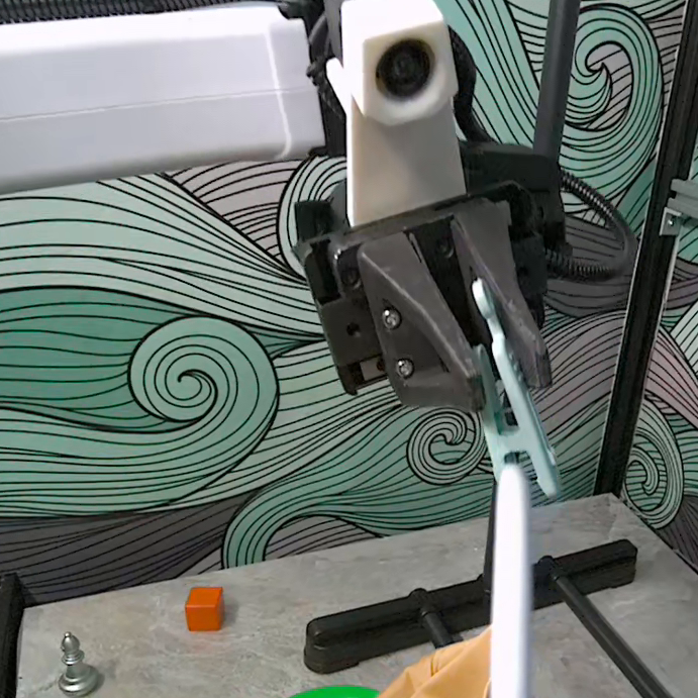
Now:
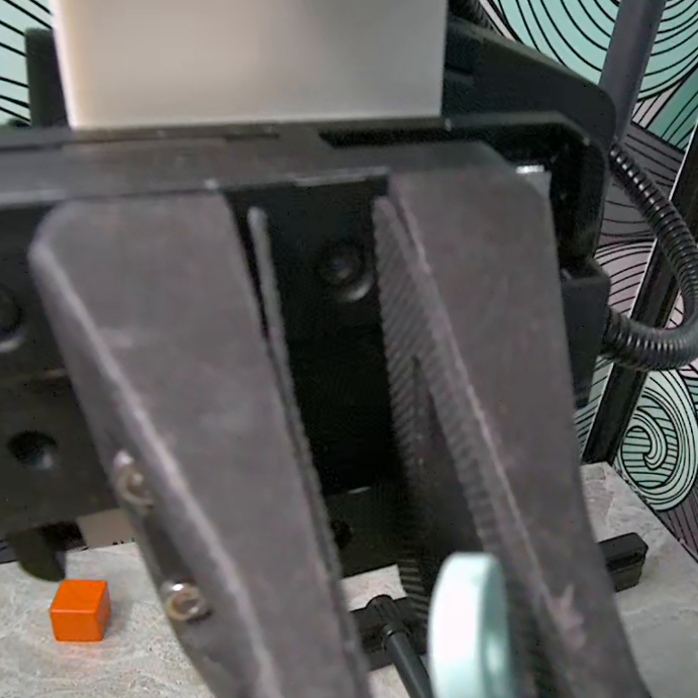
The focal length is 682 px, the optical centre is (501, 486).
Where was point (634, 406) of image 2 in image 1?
[631, 443]
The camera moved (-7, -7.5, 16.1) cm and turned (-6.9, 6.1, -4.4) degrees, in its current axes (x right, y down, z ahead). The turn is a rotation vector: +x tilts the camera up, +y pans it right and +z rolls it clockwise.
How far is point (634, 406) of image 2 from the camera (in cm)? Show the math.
Same point in image 1: (631, 443)
Lens distortion: small
With the camera's turn undone = (631, 443) rotated by (6.9, -6.1, 4.4) degrees = (564, 368)
Disparity in x = 564 − 634 = -70 px
Pixels from centre = 564 − 501 = 63 px
Depth = (focal length × move right − pixels from centre × move ahead) / disparity = (682 × (-7) − 63 × 16.1) / (-70) = (-4774 − 1014.3) / (-70) = -5788.3 / (-70) = 82.7 cm
